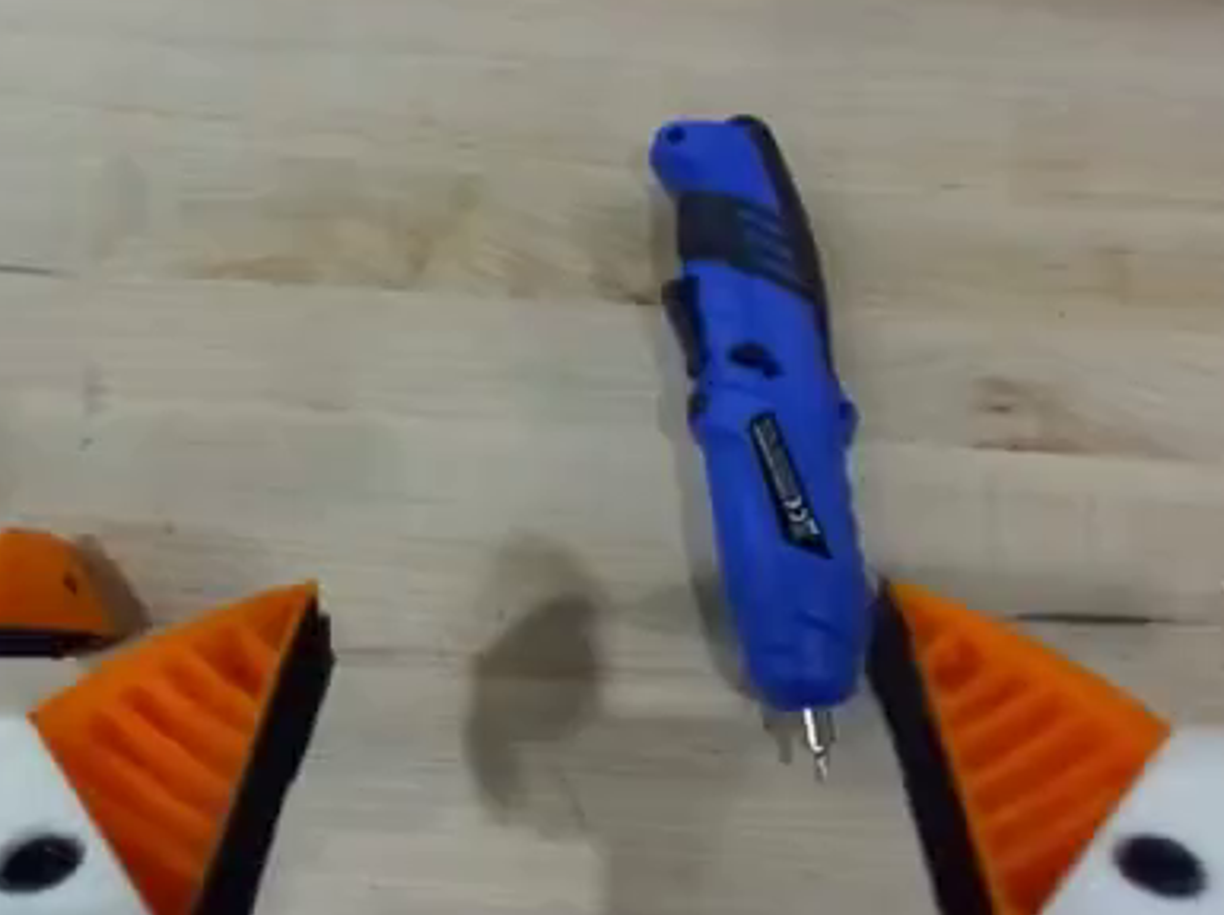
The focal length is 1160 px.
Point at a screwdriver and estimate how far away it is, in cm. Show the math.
Position in the image: (745, 293)
Edge pixels: (709, 121), (832, 705)
Size in pixels = sqrt((832 - 709)**2 + (705 - 121)**2) = 597 px
Actual size ~ 20.1 cm
Depth = focal length * actual size / size in pixels = 1160 * 20.1 / 597 = 39.1 cm
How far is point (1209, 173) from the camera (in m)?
0.428
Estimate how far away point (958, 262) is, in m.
0.426
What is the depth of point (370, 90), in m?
0.438
